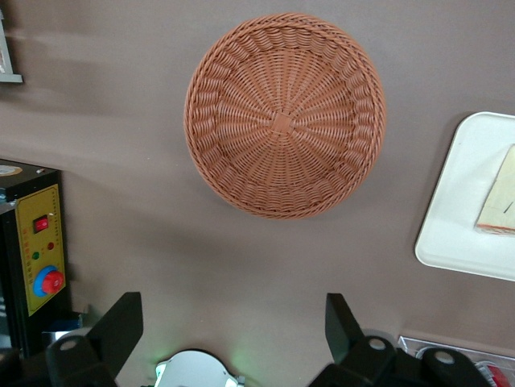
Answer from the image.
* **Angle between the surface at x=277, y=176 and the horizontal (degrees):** 0
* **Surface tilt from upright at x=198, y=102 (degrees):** 32
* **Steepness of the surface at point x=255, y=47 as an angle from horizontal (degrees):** 55
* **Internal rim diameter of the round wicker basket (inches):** 10.8
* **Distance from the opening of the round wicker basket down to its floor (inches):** 1.8
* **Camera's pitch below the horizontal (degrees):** 70
